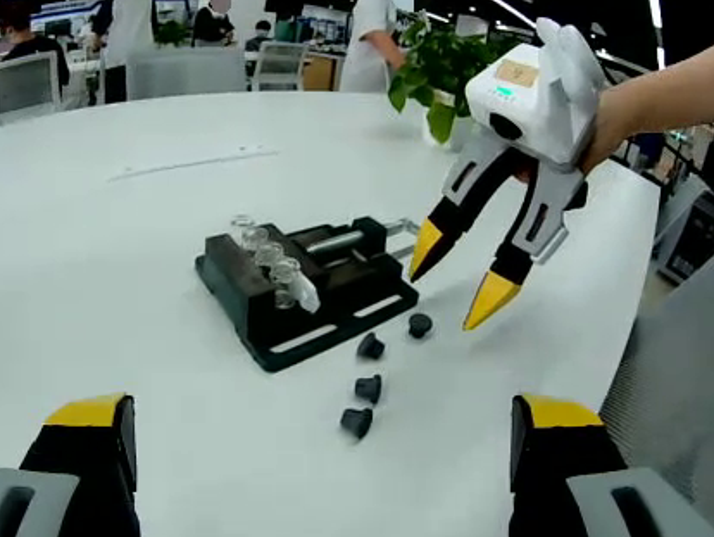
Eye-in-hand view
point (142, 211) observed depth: 36.3 centimeters.
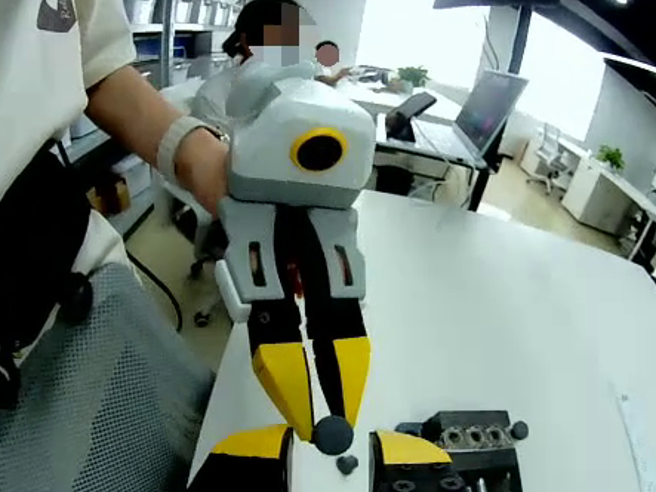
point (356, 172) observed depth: 15.9 centimeters.
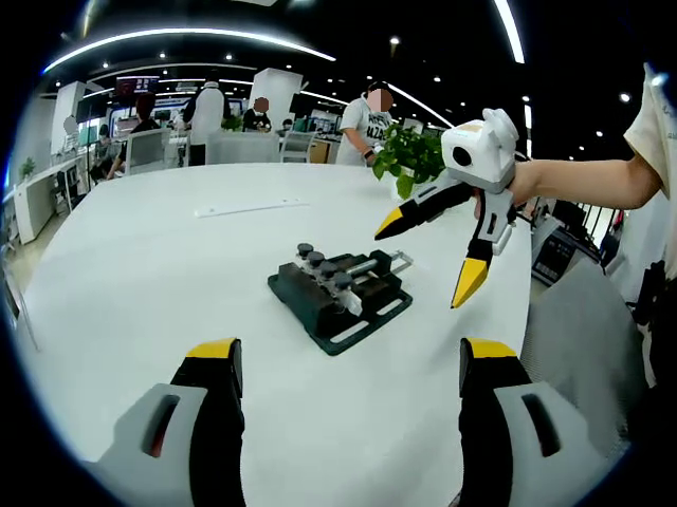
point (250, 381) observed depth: 15.6 centimeters.
